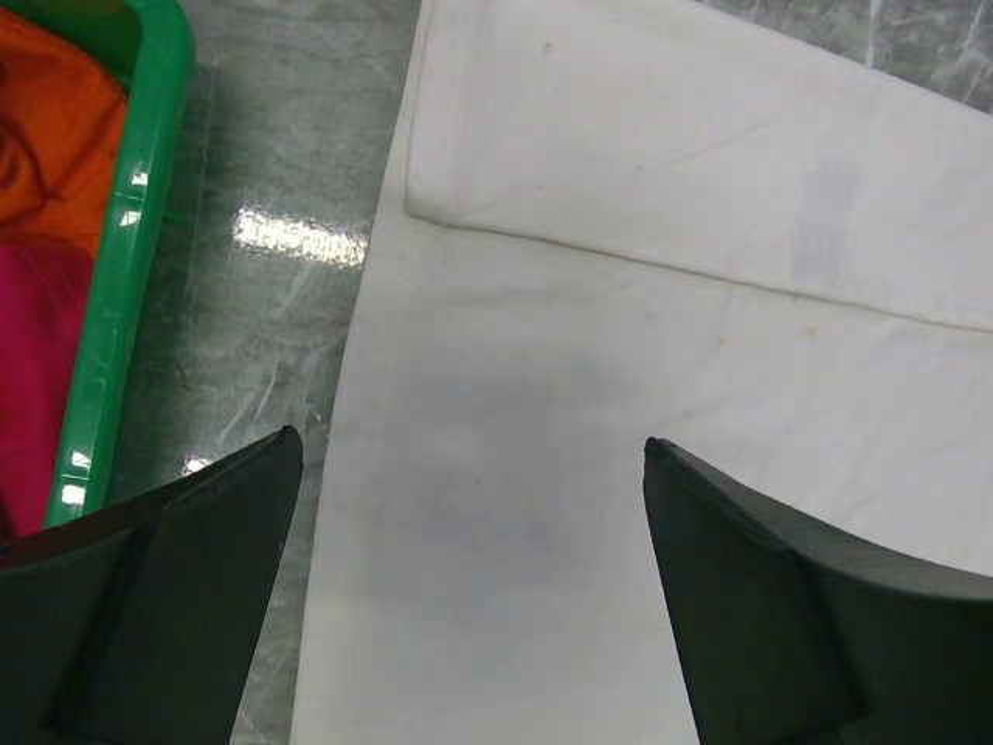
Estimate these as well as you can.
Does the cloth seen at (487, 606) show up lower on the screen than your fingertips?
yes
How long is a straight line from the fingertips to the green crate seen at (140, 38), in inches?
6.1 in
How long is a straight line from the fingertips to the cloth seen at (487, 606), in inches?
6.0 in
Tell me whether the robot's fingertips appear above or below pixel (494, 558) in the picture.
above
